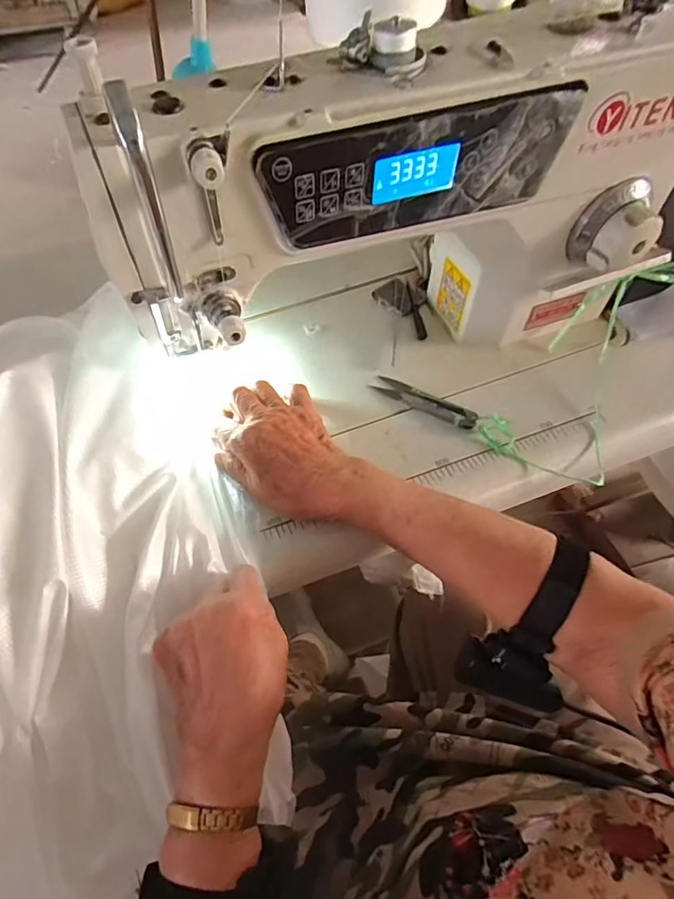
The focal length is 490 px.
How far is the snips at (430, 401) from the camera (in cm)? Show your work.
Opposite edges: (372, 381), (477, 424)
Physical size ~ 10.0 cm
Apparent size = sqrt((477 - 372)**2 + (424 - 381)**2) = 113 px
Depth = focal length * physical size / apparent size = 490 * 10.0 / 113 = 43.4 cm
